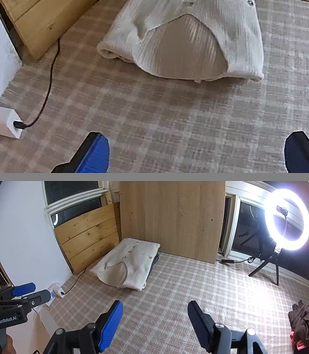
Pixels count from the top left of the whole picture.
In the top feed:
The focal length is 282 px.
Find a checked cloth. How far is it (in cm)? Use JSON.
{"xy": [224, 160], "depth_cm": 34.6}
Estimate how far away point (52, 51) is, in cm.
47.1
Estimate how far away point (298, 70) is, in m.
0.46
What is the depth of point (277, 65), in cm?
46.6
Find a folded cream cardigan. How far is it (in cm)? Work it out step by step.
Location: (192, 19)
Edges: (122, 7), (261, 34)
Size in the image = √((261 - 122)² + (34 - 7)²) = 142 px
Real size ≈ 23.9 cm
Distance = focal length · real size / size in the image = 282 · 23.9 / 142 = 47.5 cm
